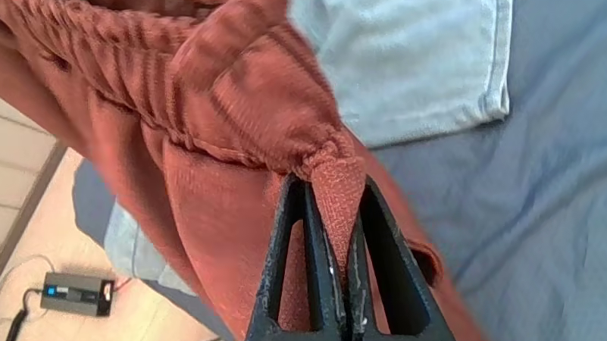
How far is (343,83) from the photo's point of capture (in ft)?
1.894

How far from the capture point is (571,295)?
457mm

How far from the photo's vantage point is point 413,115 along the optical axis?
0.543 m

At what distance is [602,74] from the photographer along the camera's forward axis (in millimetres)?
484

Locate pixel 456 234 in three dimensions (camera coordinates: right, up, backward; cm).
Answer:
(15.6, -6.5, -50.2)

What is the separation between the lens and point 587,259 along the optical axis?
1.512ft

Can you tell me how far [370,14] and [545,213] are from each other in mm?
293

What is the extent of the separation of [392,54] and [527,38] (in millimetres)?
142

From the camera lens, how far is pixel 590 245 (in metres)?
0.462

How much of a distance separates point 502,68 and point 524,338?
27.6 centimetres

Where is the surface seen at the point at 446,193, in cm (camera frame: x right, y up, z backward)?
(15.1, -2.4, -51.9)

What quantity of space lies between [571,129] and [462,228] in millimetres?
146

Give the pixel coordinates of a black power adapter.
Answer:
(75, 294)

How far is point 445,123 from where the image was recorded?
20.87 inches

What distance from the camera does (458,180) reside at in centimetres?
51.8
